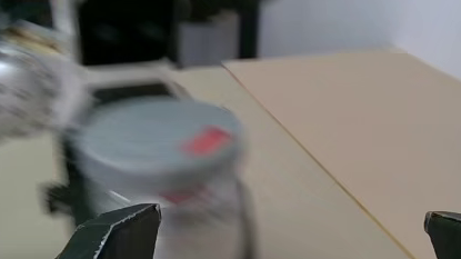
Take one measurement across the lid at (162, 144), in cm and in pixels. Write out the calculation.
True size ≈ 5.2 cm
Edge pixels: (76, 152), (241, 137)
Apparent size = √((241 - 76)² + (152 - 137)²) = 166 px
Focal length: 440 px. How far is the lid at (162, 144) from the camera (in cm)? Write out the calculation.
Distance = focal length · true size / apparent size = 440 · 5.2 / 166 = 13.8 cm
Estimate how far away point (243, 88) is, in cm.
71.0
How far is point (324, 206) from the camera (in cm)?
46.5
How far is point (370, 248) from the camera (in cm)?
41.5
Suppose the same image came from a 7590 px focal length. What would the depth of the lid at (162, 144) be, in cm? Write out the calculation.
Distance = focal length · true size / apparent size = 7590 · 5.2 / 166 = 237.8 cm
